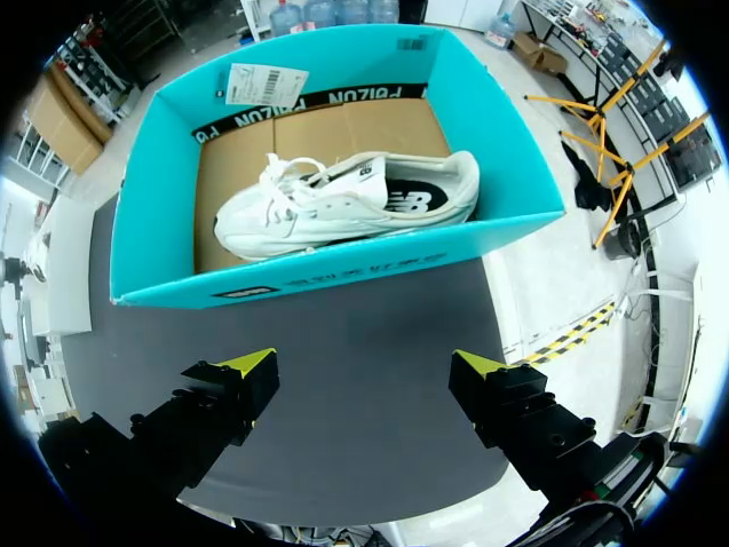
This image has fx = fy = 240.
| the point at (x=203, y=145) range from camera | 11.9 in |
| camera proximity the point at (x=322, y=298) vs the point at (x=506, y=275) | the point at (x=322, y=298) |
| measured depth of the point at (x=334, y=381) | 10.7 in |
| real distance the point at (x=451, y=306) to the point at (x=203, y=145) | 18.2 in |
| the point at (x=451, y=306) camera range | 11.2 in |
